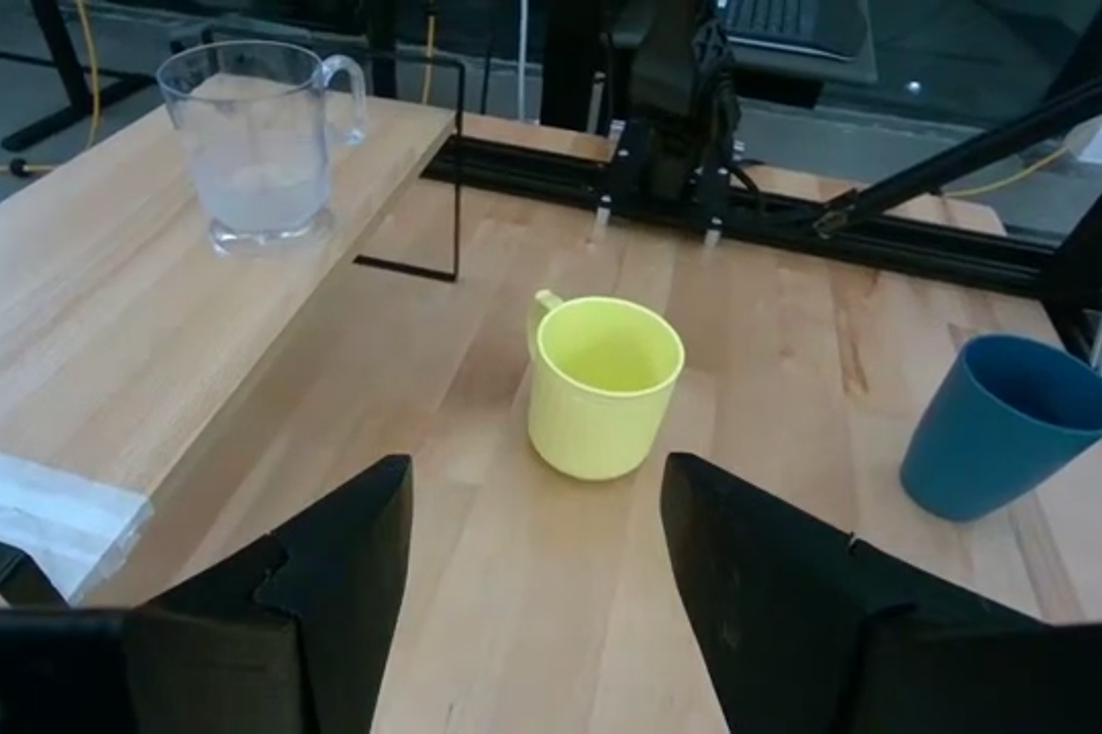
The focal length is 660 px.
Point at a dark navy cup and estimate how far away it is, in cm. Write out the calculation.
Position in the image: (1009, 439)
Edges: (953, 363), (1040, 479)
Size in the image = sqrt((1040 - 953)^2 + (479 - 363)^2) = 145 px
True size: about 7.7 cm
Distance = focal length * true size / size in the image = 660 * 7.7 / 145 = 35.0 cm
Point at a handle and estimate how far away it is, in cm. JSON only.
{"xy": [356, 139], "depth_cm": 45.1}
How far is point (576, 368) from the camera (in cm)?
43.7
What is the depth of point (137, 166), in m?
0.407
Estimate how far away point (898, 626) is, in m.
0.053
